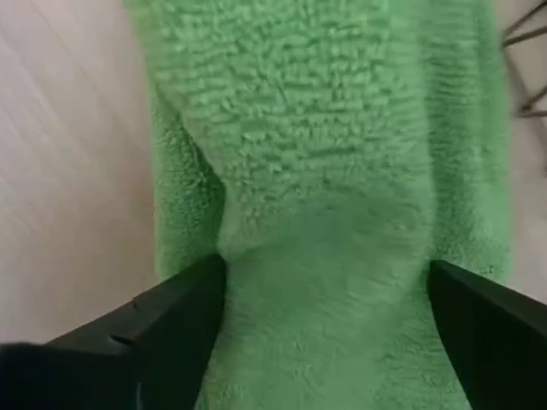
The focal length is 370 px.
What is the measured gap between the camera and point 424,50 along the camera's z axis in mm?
100

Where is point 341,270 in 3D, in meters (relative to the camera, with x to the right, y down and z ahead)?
(0.019, 0.018, 0.100)

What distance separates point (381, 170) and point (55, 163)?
0.09 meters

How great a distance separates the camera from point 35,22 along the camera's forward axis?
102 mm

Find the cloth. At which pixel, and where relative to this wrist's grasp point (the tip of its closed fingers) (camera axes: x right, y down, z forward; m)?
(326,256), offset (-0.003, -0.005, -0.009)

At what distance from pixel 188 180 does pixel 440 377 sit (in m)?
0.10

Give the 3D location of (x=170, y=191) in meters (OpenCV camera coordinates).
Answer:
(-0.027, -0.003, 0.098)

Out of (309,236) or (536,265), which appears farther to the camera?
(536,265)

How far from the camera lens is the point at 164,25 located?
79 mm

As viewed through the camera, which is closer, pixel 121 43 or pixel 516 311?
pixel 516 311

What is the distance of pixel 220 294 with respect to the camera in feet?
0.33

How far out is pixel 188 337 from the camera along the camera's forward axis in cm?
7.9

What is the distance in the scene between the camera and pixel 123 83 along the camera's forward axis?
10.7 cm

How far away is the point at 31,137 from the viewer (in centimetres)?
10.5

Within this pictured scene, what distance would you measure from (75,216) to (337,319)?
0.08 metres

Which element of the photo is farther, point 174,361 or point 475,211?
point 475,211

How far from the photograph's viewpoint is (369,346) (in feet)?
0.37

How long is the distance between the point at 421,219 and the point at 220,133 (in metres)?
0.06
